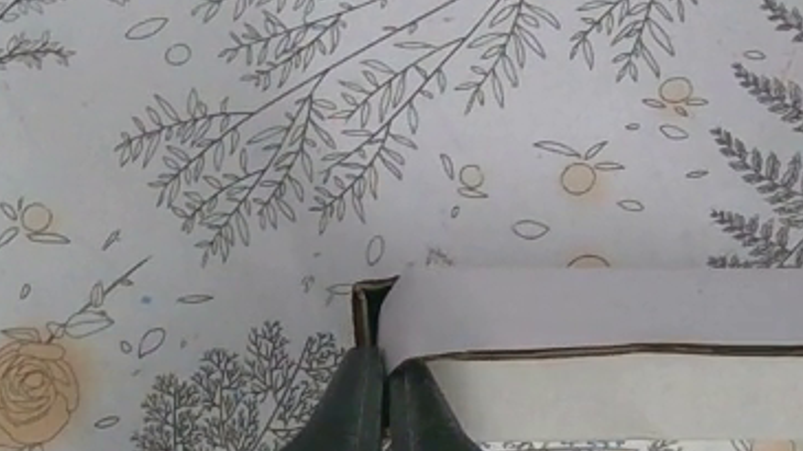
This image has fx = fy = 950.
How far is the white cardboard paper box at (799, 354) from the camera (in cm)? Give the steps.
Real size: about 2.7 cm
Edge pixels: (799, 271), (799, 438)
Apparent size = 438 - 271 = 167 px
Depth = focal length * real size / apparent size = 950 * 2.7 / 167 = 15.4 cm
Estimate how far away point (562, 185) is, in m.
0.237
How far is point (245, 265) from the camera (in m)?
0.236
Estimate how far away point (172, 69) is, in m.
0.245
